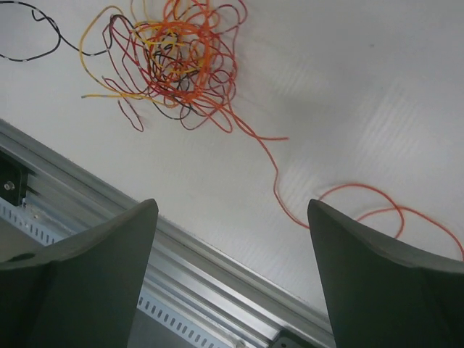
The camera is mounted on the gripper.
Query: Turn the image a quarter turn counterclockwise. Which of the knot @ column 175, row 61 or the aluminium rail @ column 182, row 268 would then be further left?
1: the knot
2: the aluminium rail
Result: 1: the knot
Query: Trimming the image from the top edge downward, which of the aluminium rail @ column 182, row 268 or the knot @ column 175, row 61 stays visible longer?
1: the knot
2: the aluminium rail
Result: 2: the aluminium rail
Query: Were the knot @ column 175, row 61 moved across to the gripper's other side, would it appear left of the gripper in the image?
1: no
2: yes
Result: 1: no
